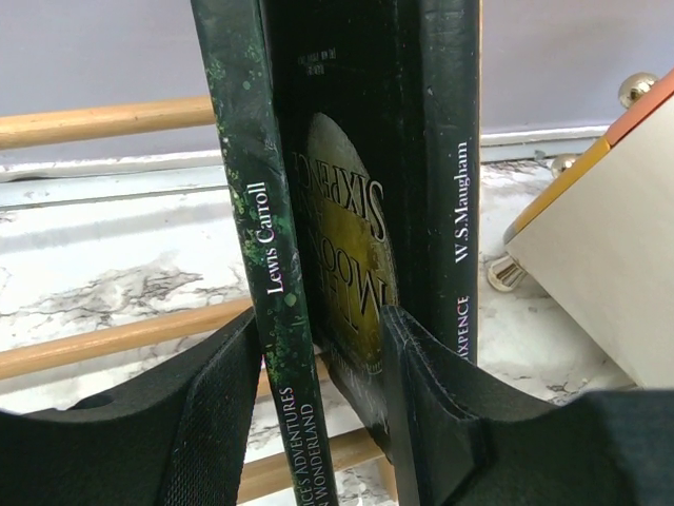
What's the distance to pixel (590, 409) from the camera position? No need to be exact. Answer: ~35 mm.
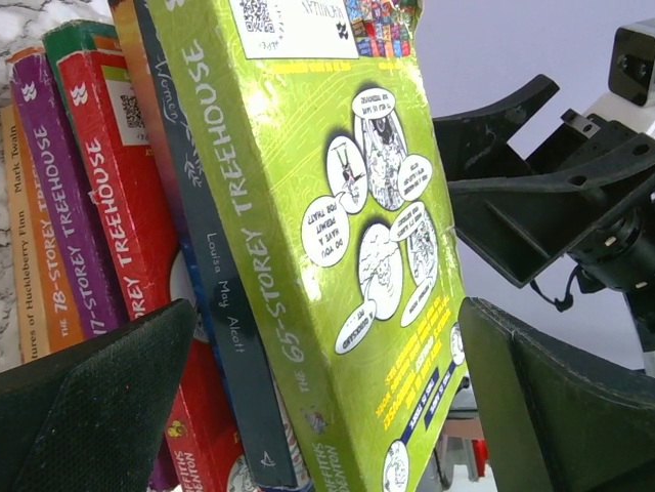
What's the distance to pixel (481, 33) from the camera position? No need to be exact. Answer: ~645 mm.
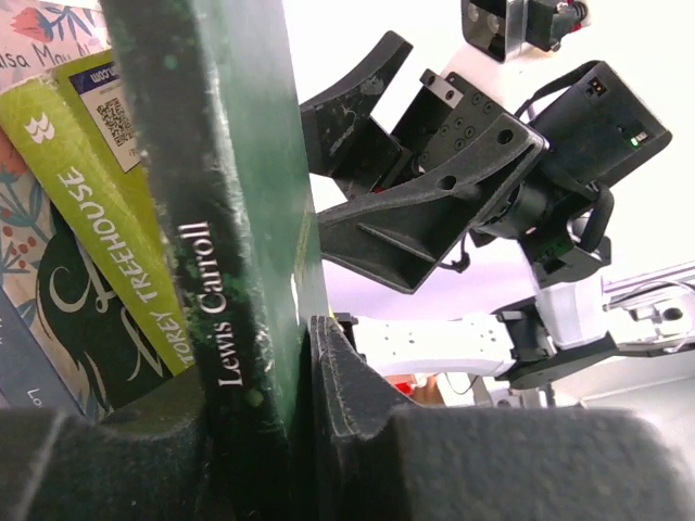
What's the distance to pixel (572, 297) from the camera position? No need to be exact. Answer: ~467 mm.
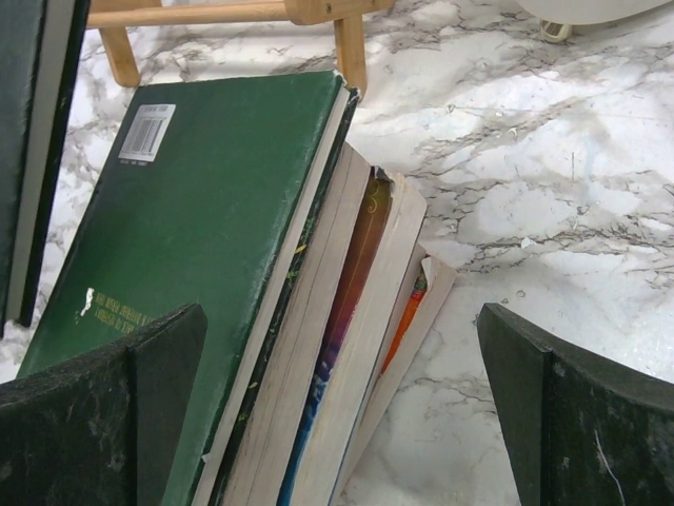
What's the distance to pixel (390, 69) from the camera position? No need to be exact. Answer: ~418 mm.
